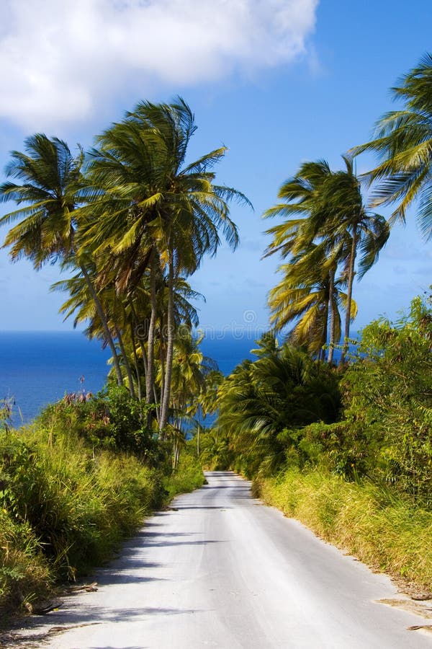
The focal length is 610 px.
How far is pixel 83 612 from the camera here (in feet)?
19.4

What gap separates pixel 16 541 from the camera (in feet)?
21.4

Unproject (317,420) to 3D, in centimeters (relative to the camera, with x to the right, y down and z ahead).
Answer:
(355, 333, 2112)

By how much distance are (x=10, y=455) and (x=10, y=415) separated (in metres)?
0.95

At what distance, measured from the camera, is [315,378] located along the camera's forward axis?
22062 mm

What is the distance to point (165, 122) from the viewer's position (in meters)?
22.4

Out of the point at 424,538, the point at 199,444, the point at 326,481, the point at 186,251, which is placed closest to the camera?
the point at 424,538

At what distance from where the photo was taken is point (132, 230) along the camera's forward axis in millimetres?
20953

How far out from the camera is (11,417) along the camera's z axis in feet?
27.8

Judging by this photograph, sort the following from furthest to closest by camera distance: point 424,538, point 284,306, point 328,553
point 284,306 → point 328,553 → point 424,538

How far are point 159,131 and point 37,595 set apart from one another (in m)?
18.9

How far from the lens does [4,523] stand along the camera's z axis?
6.57 m

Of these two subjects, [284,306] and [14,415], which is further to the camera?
[284,306]

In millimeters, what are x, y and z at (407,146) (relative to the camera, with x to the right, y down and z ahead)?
(4644, -4296, 14656)

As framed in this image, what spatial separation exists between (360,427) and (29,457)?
7882 millimetres

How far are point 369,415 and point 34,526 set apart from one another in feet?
17.1

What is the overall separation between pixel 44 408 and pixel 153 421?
73.1ft

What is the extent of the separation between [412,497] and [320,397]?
1223cm

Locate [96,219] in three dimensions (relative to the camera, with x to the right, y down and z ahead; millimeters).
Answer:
(-4781, -4204, 24297)

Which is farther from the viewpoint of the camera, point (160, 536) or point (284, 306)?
point (284, 306)

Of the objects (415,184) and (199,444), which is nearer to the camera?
(415,184)

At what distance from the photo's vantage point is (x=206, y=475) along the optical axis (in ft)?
183

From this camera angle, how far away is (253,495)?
26.0 m
